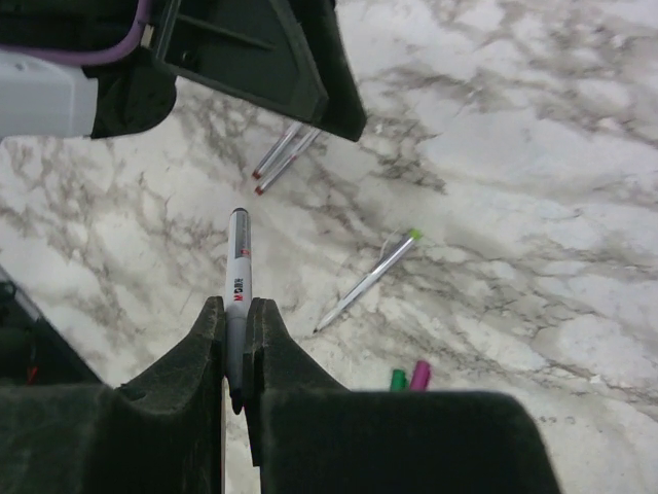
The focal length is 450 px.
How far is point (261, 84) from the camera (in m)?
0.189
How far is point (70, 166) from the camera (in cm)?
57.9
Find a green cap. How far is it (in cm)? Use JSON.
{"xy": [398, 376], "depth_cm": 39.0}
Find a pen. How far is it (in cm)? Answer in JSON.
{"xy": [413, 236], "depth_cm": 40.5}
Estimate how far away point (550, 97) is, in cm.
38.4
